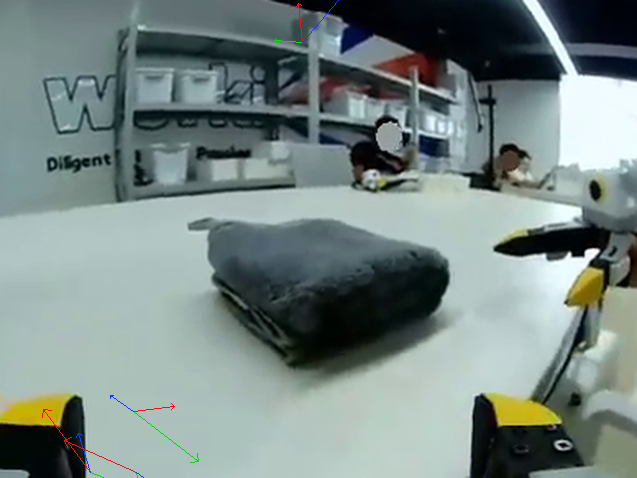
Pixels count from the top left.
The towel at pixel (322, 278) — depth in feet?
About 0.8 ft

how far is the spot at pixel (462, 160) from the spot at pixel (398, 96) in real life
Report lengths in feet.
About 4.6 ft

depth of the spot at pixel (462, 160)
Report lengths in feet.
About 15.6 ft

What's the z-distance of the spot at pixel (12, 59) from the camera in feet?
About 5.1 ft

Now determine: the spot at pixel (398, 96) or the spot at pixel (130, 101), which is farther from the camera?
The spot at pixel (398, 96)

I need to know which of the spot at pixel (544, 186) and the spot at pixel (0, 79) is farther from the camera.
The spot at pixel (544, 186)

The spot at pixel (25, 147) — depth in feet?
About 5.9 ft

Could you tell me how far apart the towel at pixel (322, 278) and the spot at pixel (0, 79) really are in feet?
About 9.4 ft

